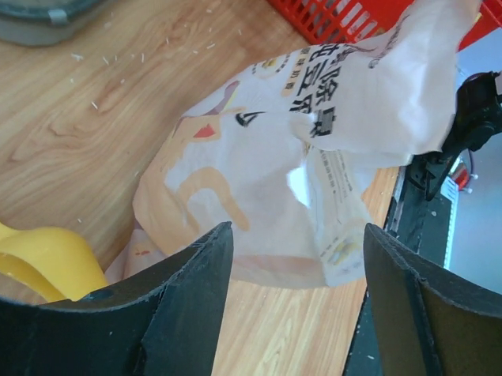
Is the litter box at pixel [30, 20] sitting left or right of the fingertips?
Left
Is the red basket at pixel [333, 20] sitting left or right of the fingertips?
Right
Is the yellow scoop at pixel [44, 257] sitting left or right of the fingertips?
Left
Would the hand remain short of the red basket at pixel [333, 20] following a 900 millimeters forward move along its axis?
No
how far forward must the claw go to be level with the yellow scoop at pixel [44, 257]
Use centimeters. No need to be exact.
3 centimeters
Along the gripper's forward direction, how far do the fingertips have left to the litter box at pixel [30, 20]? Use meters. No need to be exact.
0.20 meters
